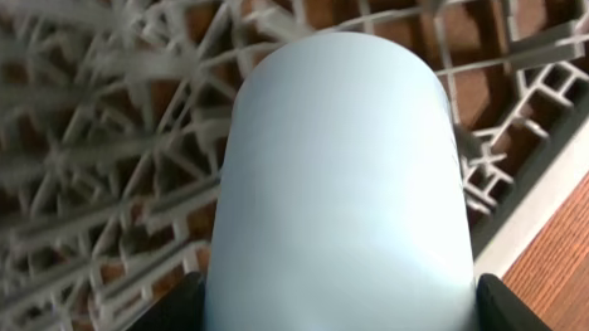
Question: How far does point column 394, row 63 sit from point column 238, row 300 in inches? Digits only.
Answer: 2.4

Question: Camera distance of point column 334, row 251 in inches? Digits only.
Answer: 3.0

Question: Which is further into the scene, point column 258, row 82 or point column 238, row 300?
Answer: point column 258, row 82

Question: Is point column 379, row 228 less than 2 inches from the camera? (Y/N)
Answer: N

